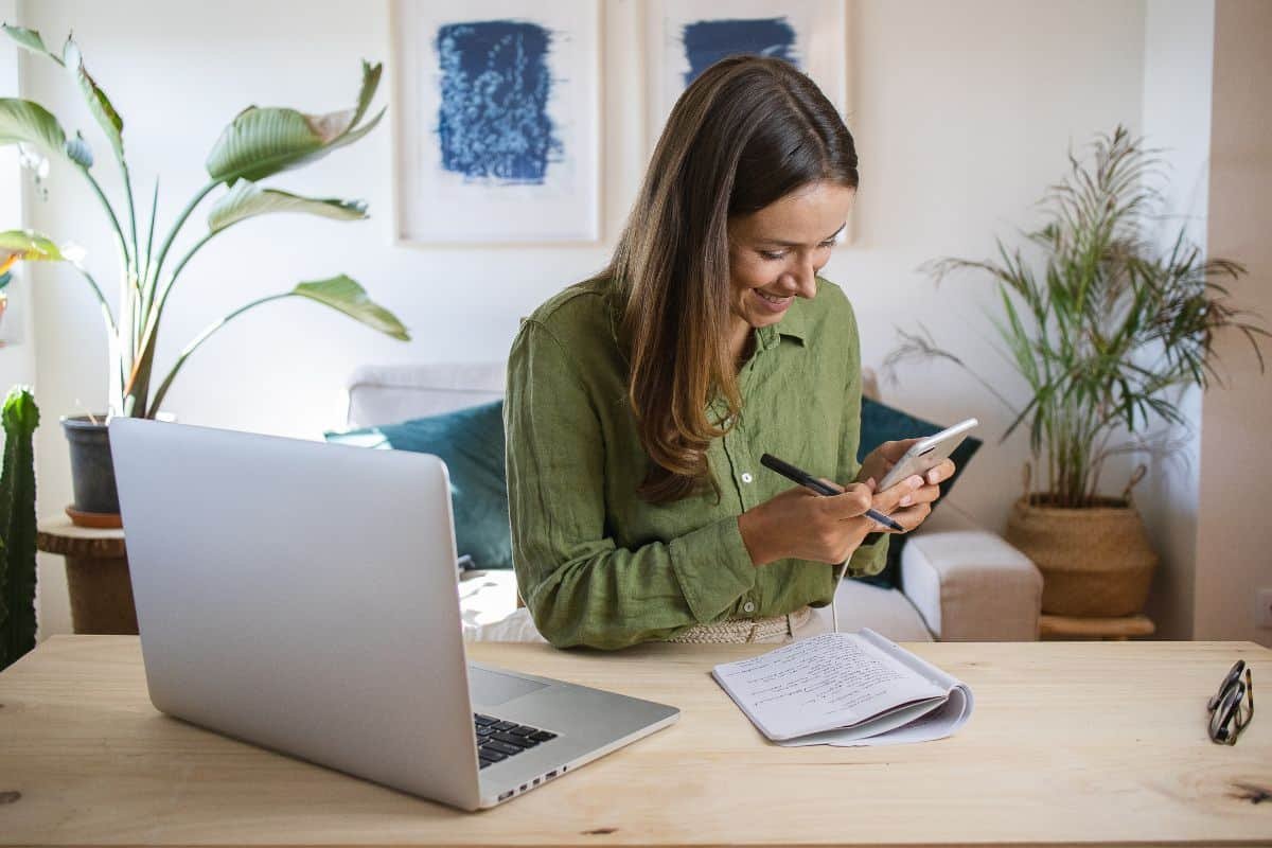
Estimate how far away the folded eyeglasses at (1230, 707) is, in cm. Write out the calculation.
Edge pixels: (1251, 671), (1208, 736)
Real size ≈ 7.0 cm
Apparent size = √((1251 - 1208)² + (736 - 671)²) = 78 px
Focal length ≈ 1280 px
Depth = focal length · real size / apparent size = 1280 · 7.0 / 78 = 114.9 cm
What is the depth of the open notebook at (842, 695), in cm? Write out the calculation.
Edge pixels: (733, 702), (966, 685)
Real size ≈ 21.7 cm
Apparent size = √((966 - 733)² + (702 - 685)²) = 234 px
Depth = focal length · real size / apparent size = 1280 · 21.7 / 234 = 118.7 cm
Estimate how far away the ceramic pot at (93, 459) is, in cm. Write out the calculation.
Edge pixels: (83, 416), (96, 514)
Real size ≈ 22.4 cm
Apparent size = √((96 - 83)² + (514 - 416)²) = 99 px
Depth = focal length · real size / apparent size = 1280 · 22.4 / 99 = 289.6 cm
